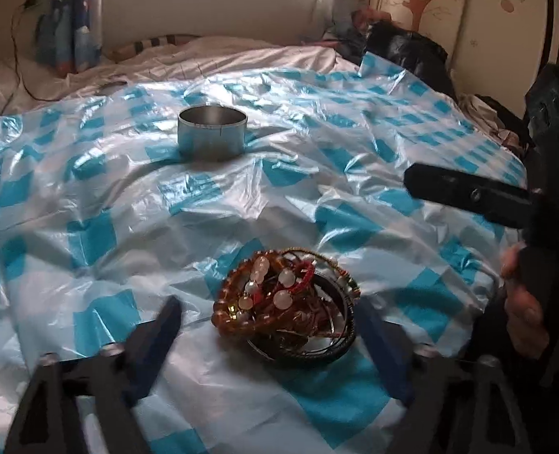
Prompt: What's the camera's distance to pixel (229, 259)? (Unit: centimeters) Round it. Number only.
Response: 20

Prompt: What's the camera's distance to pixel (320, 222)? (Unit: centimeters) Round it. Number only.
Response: 23

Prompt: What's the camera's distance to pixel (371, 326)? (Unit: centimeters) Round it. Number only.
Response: 10

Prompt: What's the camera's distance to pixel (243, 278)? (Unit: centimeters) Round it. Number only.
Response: 18

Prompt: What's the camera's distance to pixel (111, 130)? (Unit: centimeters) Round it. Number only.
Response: 32

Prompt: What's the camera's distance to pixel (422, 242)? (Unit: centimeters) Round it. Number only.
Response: 22

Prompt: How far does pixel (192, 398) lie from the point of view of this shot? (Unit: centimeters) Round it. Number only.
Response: 10

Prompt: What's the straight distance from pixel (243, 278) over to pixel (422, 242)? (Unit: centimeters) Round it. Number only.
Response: 17

